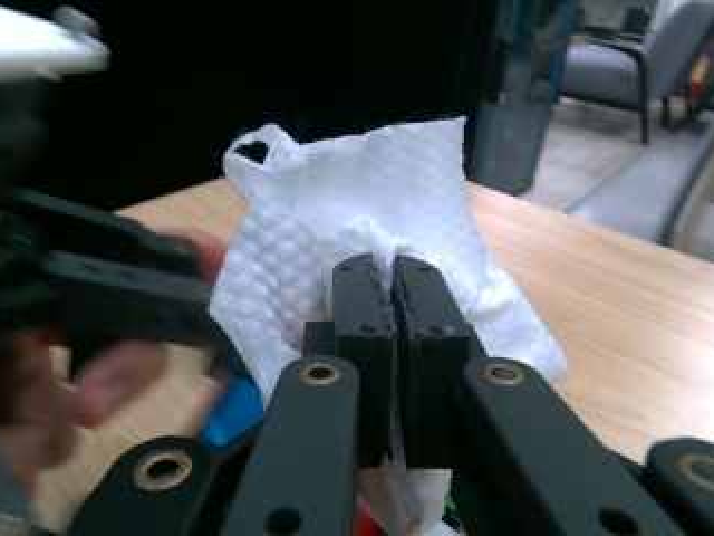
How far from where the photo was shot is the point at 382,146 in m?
0.122

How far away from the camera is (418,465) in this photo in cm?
8.0

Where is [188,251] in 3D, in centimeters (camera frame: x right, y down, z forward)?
(-5.3, -0.5, 15.1)

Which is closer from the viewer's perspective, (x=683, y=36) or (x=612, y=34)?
(x=683, y=36)

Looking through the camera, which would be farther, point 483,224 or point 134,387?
point 483,224

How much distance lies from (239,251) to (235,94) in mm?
1100

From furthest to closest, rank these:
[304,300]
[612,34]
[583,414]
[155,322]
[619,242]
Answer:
[612,34] > [619,242] > [583,414] > [155,322] > [304,300]

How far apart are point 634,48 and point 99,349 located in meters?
3.349

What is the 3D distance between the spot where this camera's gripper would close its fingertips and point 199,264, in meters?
0.069

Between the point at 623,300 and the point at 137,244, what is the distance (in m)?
0.380

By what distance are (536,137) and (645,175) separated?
873 millimetres

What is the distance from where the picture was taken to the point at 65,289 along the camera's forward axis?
122 millimetres

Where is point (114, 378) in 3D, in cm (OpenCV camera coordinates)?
(-6.7, 3.1, 13.2)

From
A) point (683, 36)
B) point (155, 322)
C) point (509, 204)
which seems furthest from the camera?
point (683, 36)

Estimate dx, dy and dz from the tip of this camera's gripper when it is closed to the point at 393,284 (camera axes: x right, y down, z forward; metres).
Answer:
(0.002, -0.003, -0.017)

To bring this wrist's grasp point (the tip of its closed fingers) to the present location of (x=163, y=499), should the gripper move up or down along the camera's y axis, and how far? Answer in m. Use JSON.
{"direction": "down", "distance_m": 0.018}

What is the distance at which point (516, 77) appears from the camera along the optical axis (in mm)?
1571

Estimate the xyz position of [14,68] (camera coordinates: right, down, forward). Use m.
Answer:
(-0.068, -0.039, 0.093)

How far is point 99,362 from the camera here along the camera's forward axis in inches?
5.22

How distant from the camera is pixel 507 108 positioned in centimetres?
161.0

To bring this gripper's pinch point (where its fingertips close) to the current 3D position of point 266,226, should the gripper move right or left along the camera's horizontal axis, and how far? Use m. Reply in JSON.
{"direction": "left", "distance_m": 0.025}

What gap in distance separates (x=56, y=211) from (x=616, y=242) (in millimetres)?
485

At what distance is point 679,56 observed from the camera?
9.312ft

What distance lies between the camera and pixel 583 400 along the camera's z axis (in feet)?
0.994

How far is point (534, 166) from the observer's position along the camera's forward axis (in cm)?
198.2

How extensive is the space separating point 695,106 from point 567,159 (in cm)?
131.1

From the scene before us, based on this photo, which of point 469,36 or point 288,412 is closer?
point 288,412
